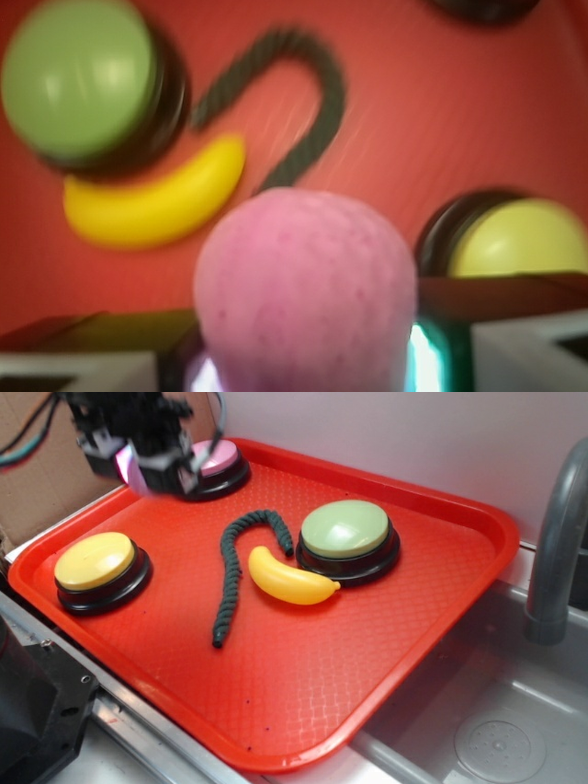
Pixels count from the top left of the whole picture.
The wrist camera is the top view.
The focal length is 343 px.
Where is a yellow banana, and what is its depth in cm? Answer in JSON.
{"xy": [154, 198], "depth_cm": 16.6}
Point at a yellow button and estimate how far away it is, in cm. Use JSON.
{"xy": [522, 238], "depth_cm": 15.3}
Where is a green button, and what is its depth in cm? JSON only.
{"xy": [80, 69], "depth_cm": 14.7}
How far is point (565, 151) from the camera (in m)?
0.198
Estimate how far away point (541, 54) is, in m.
0.202
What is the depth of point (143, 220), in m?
0.166
